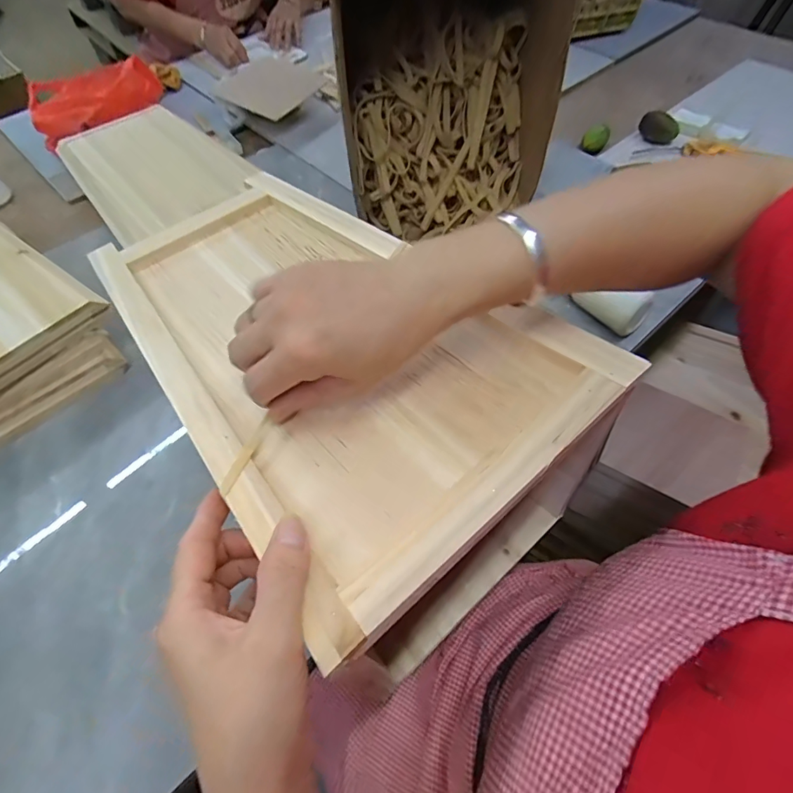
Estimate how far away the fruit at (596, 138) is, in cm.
90.8
